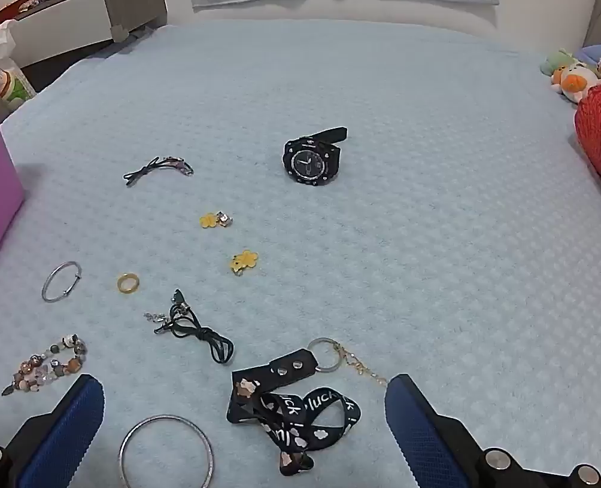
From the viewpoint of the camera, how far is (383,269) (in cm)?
33.7

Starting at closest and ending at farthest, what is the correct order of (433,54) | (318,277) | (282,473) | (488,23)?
(282,473) < (318,277) < (433,54) < (488,23)

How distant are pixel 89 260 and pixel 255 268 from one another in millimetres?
180

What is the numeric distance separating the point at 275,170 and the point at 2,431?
0.408 metres

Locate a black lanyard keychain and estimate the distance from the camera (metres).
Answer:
(294, 409), 0.218 metres

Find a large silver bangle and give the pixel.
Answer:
(166, 461)

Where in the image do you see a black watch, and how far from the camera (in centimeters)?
(312,161), 41.9 centimeters

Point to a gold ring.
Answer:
[127,282]

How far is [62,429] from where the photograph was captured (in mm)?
71

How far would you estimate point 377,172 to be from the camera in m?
0.448

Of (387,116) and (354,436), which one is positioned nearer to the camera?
(354,436)

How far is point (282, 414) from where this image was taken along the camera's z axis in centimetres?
21.5

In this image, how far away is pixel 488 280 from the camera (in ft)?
1.086

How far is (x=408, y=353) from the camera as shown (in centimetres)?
27.7

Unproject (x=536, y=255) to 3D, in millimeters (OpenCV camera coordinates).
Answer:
(271, 4, 358)

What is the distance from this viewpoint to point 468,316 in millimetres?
302

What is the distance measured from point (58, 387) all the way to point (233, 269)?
7.51 inches

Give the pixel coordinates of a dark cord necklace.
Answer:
[198, 332]

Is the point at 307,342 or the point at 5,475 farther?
the point at 307,342

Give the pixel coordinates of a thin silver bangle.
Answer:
(61, 281)

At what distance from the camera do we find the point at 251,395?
0.217 metres

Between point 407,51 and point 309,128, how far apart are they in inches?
22.02

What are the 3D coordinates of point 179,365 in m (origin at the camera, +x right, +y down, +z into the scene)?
(-0.094, 0.094, 0.264)
